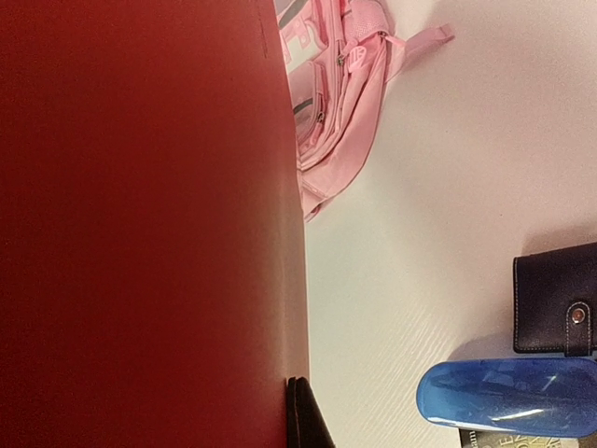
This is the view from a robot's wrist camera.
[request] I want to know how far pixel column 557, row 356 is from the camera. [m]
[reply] 0.160 meters
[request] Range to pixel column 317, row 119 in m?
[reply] 0.408 meters
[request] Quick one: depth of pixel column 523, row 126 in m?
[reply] 0.227 meters
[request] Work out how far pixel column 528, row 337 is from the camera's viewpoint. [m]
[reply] 0.182 meters
